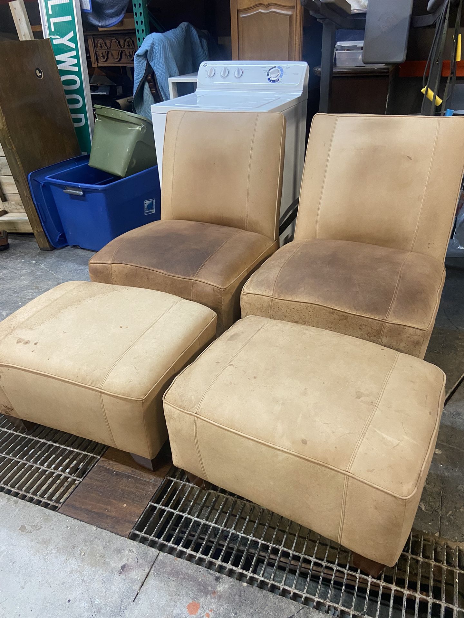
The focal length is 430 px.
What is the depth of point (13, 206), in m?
2.92
